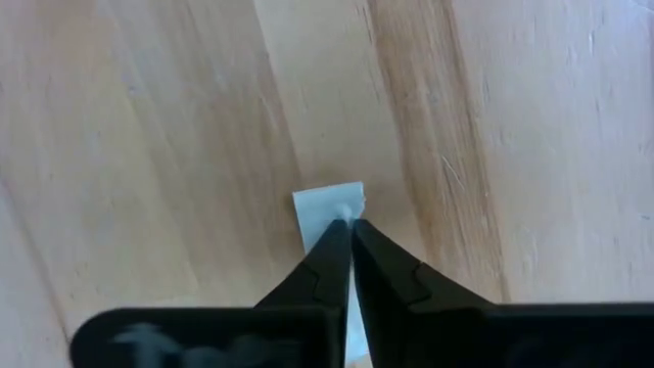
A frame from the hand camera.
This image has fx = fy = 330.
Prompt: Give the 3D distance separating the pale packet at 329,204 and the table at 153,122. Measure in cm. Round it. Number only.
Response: 5

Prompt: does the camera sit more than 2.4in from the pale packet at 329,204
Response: yep

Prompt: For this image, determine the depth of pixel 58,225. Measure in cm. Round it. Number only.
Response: 9

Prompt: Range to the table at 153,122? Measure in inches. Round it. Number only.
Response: 3

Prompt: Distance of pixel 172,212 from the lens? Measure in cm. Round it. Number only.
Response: 10

